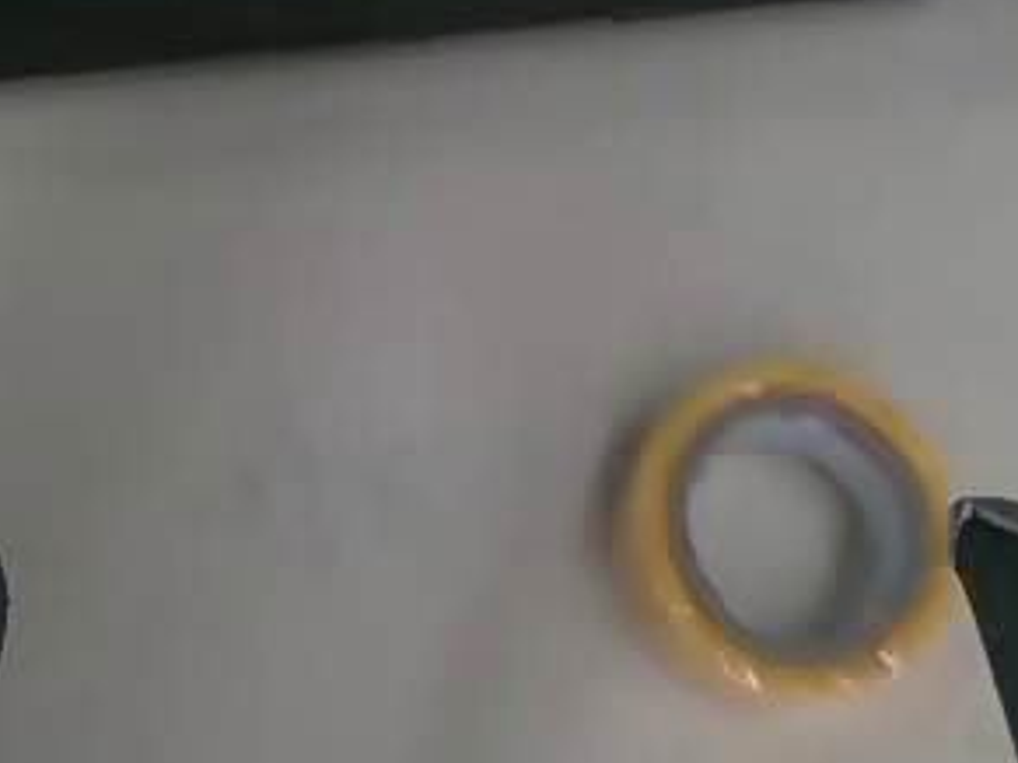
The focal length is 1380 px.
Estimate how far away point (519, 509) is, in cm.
21.2
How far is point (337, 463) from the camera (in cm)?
21.3
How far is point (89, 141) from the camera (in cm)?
22.4
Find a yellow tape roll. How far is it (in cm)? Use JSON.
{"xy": [802, 414], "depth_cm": 21.3}
